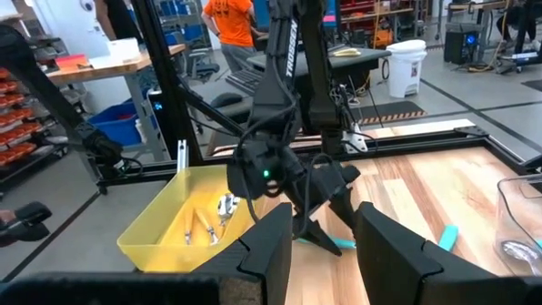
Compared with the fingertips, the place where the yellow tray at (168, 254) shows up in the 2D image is lower.
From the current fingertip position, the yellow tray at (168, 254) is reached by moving 8.3in left, 9.4in down and 11.5in forward.
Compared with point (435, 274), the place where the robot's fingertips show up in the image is higher.
